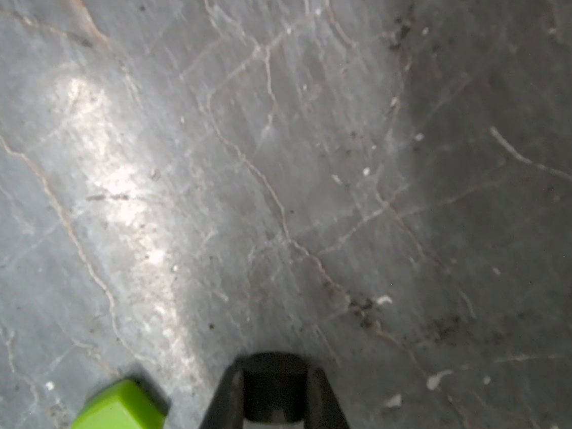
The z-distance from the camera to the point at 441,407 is 4.1 inches.
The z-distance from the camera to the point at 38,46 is 3.0 inches.
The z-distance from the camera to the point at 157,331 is 3.7 inches.
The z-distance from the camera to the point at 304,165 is 3.3 inches.
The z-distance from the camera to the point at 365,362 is 3.9 inches.
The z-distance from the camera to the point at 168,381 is 3.9 inches.
